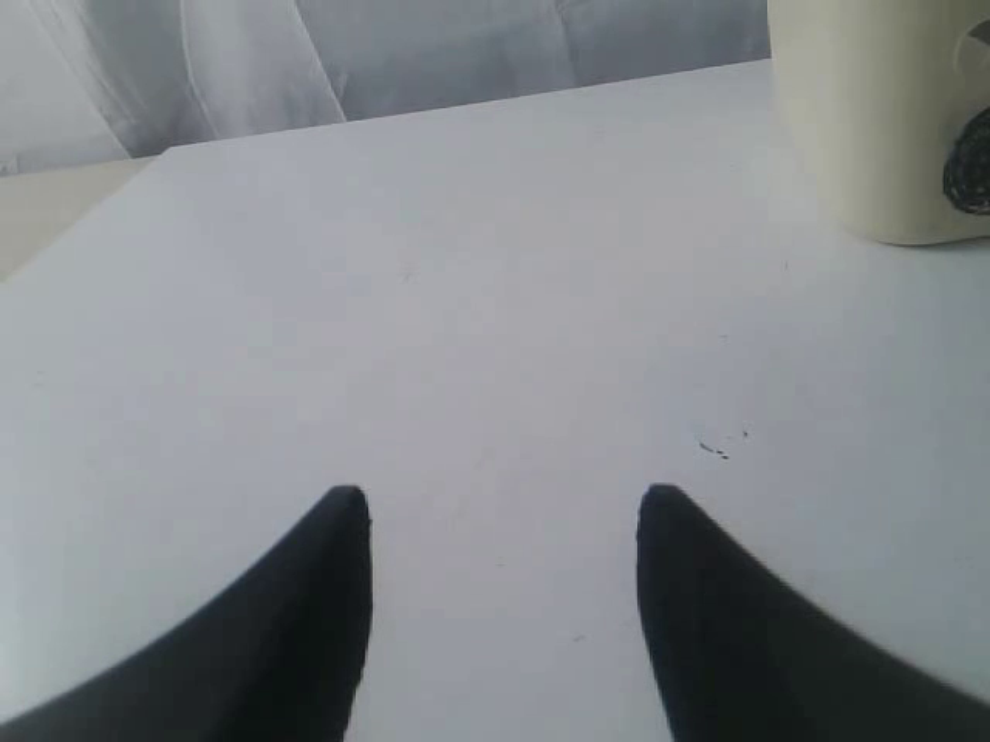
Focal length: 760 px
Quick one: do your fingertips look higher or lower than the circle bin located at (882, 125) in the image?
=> Lower
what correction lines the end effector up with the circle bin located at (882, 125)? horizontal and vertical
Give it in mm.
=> Right by 179 mm, up by 38 mm
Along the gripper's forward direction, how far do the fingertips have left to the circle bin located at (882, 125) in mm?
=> About 267 mm
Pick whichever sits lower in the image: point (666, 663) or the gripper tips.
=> Point (666, 663)
